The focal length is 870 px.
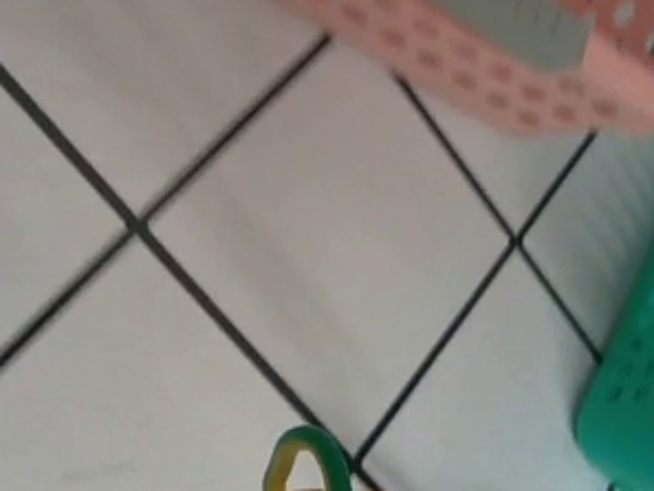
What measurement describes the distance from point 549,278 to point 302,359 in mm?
109

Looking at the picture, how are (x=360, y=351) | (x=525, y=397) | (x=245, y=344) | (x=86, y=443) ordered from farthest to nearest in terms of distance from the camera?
(x=525, y=397)
(x=360, y=351)
(x=245, y=344)
(x=86, y=443)

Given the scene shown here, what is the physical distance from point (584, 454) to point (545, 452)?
1.6 cm

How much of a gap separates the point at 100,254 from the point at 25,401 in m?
0.041

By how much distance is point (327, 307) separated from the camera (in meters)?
0.266

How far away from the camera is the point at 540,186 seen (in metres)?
0.319

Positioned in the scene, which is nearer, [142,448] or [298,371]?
[142,448]

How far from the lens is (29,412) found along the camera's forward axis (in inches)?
8.52

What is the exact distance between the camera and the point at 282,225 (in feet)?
0.849

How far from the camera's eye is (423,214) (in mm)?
288

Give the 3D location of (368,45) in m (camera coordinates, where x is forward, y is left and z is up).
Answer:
(0.265, -0.013, 0.061)

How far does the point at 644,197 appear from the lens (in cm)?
35.1

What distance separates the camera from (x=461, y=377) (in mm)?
294

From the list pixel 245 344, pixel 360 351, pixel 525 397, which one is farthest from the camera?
pixel 525 397

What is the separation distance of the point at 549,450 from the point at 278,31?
0.577ft

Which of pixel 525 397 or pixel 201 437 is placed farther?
pixel 525 397

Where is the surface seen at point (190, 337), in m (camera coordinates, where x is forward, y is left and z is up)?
(0.241, 0.038, -0.025)

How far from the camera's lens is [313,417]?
0.262m

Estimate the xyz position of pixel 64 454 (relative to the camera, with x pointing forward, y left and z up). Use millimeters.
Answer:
(221, 66, -53)

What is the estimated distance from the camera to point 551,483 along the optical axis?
1.034 feet

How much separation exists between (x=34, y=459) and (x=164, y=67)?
0.356 ft

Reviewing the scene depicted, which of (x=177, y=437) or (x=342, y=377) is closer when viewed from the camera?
(x=177, y=437)

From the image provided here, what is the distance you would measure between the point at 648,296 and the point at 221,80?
0.181 meters
